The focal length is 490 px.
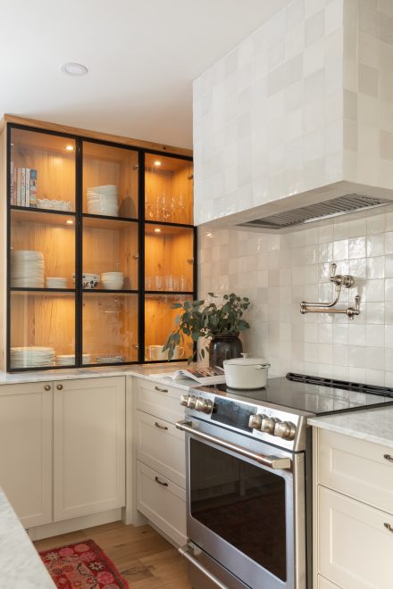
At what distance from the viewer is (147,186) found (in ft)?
11.3

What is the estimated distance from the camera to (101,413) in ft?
9.54

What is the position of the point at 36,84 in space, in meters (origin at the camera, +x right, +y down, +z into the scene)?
(-0.83, -1.10, 2.57)

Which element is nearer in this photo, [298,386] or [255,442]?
[255,442]

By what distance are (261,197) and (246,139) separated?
0.29 m

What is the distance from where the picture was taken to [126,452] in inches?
117

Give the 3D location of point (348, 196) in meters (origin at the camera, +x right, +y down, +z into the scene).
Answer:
(0.60, -0.38, 1.93)

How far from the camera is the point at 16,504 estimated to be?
2635 mm

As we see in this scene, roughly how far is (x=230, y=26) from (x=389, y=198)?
980 mm

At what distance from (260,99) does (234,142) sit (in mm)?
224

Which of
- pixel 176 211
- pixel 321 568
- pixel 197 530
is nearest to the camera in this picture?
pixel 321 568

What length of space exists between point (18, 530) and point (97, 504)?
2237 millimetres

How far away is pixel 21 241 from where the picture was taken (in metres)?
3.05

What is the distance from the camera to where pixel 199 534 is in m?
2.19

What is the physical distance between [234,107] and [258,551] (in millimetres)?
1838

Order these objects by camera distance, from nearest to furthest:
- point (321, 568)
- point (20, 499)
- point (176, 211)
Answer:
point (321, 568) → point (20, 499) → point (176, 211)

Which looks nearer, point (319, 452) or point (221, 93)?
point (319, 452)

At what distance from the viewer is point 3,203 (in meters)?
3.04

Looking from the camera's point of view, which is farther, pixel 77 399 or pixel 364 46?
pixel 77 399

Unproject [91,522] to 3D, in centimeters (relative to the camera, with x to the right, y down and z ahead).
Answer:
(-62, 135, 291)

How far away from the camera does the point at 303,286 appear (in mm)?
2564

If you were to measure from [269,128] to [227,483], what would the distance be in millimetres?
1467

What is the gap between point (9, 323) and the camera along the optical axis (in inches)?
117
